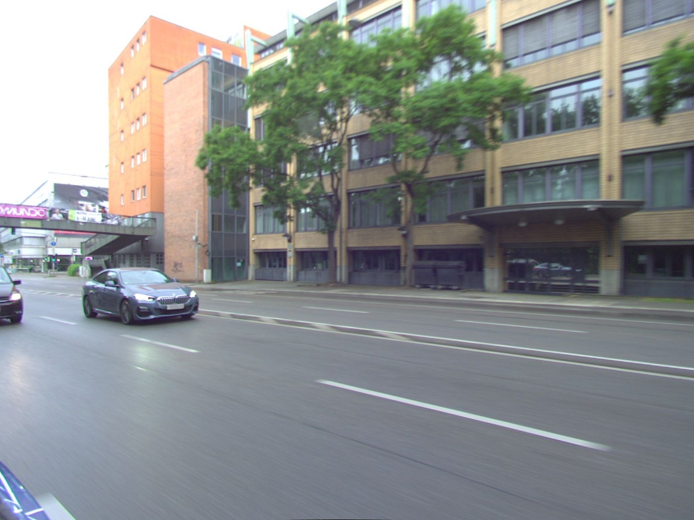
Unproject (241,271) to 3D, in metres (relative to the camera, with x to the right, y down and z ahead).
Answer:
(-10.26, 1.12, 41.86)

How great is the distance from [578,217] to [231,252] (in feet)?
92.6

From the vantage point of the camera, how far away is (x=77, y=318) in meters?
12.7

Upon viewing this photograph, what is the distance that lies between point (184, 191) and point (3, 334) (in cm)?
3153

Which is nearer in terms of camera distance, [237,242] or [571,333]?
[571,333]

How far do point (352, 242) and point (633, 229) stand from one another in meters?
17.6

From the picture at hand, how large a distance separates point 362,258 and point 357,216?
3.13m

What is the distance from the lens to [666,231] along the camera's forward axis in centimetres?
1986

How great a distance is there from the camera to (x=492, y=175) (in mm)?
25098

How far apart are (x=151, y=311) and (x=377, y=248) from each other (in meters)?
20.4

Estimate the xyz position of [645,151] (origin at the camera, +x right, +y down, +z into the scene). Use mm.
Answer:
(13947, -4941, 20383)

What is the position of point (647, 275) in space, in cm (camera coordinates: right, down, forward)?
(1441, 73, 2094)

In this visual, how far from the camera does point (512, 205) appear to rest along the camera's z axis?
20597 millimetres

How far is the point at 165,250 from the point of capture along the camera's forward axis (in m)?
42.2

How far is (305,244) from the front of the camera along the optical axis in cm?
3575

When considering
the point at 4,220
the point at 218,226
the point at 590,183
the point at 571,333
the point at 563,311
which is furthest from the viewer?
the point at 218,226

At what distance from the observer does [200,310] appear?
46.1ft

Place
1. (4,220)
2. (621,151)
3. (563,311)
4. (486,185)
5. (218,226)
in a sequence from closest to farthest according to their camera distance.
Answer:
1. (563,311)
2. (621,151)
3. (486,185)
4. (4,220)
5. (218,226)

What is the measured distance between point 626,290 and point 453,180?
11137mm

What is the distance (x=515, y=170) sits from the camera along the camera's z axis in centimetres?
2448

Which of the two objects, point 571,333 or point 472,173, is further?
point 472,173

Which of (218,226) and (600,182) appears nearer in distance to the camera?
(600,182)

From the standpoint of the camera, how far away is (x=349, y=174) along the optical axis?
32458 millimetres
